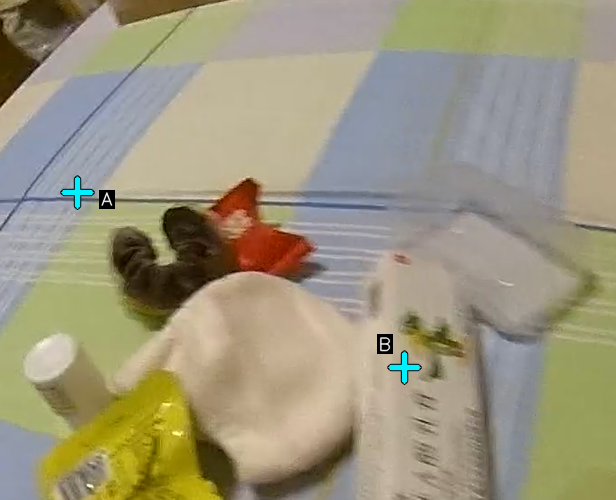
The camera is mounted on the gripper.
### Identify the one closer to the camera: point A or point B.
point B

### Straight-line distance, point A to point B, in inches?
11.8

